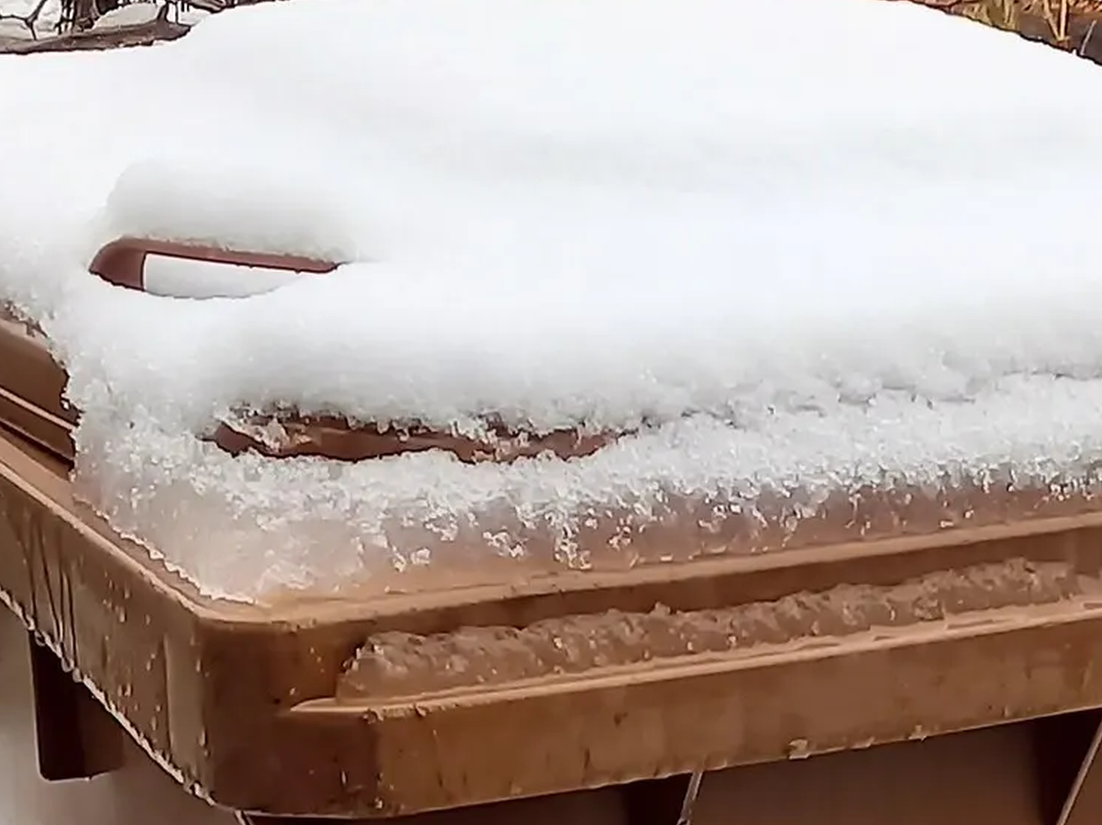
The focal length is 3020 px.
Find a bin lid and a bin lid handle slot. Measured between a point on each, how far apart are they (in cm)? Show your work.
Bin lid: at (776, 613), depth ≈ 93.6 cm
Bin lid handle slot: at (198, 269), depth ≈ 96.7 cm
Gap in the image plane ≈ 21.4 cm
Depth gap = 96.7 - 93.6 = 3.1 cm
Straight-line distance = sqrt(gap in the image plane^2 + depth gap^2) = sqrt(21.4^2 + 3.1^2) = 21.6 cm
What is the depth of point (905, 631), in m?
0.948
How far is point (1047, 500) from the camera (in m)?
0.973
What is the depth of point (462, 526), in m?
0.912
